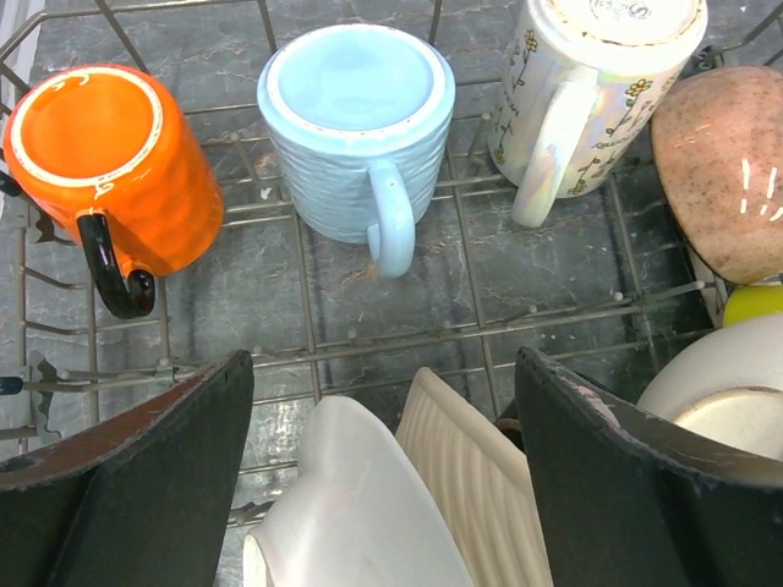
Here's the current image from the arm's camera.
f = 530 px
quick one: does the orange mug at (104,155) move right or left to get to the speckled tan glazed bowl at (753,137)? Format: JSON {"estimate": "right"}
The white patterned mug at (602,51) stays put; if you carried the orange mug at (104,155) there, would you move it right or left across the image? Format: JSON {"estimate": "right"}
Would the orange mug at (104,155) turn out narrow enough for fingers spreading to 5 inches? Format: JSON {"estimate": true}
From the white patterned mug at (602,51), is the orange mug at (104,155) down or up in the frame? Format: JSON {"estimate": "down"}
